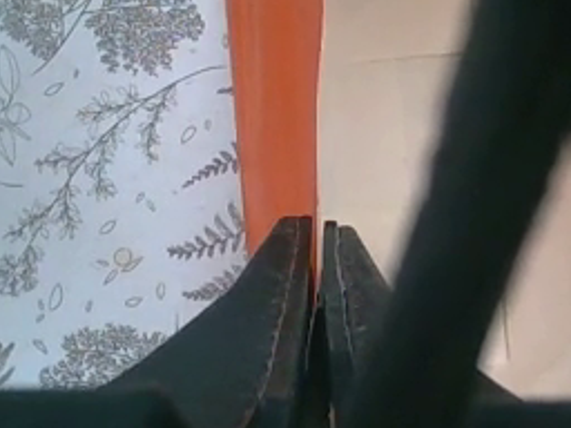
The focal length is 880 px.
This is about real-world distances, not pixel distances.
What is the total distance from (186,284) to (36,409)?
0.35 m

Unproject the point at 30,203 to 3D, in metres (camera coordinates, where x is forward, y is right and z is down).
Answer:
(0.372, -0.107, -0.005)

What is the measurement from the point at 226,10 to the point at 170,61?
3.3 centimetres

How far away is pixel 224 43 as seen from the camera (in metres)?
0.38

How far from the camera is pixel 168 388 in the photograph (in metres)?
0.08

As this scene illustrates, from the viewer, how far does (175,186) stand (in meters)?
0.38

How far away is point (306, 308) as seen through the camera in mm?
109

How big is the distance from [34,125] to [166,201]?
0.06 m

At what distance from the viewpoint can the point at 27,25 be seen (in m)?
0.37

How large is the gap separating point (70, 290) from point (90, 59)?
0.322ft

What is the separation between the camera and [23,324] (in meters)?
0.37

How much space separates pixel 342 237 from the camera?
13.6 centimetres

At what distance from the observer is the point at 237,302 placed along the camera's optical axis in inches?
4.18

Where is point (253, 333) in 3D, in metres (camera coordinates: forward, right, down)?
(0.096, -0.003, 0.013)

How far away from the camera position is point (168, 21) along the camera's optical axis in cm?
37.4

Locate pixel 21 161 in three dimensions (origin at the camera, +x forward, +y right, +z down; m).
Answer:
(0.371, -0.110, -0.022)
